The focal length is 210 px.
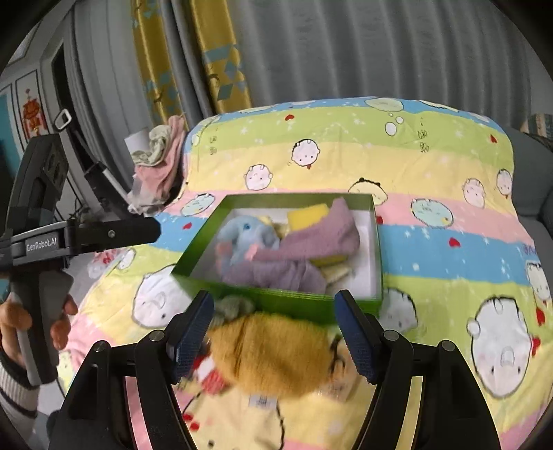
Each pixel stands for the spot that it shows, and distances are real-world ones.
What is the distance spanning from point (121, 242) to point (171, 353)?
0.290 ft

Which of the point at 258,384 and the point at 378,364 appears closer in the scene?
the point at 378,364

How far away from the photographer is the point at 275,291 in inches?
8.60

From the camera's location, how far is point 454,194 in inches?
14.40

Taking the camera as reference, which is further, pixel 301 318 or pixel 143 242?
pixel 301 318

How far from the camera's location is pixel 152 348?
0.207ft

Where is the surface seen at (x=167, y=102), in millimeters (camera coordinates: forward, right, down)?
(879, -577, -726)

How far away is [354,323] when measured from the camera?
8.4 cm

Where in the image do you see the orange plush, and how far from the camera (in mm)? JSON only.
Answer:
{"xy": [273, 353], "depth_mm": 177}

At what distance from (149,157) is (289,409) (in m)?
0.79

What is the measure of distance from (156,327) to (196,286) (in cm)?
12.7

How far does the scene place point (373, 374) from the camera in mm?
60

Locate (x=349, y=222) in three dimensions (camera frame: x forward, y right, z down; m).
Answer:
(0.254, 0.094, -0.018)

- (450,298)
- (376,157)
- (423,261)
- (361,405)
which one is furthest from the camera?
(376,157)

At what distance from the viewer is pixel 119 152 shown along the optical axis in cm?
117.3

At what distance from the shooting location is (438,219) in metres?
0.33

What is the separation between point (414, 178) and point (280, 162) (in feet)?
1.10

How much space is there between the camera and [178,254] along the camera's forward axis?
1.367 feet
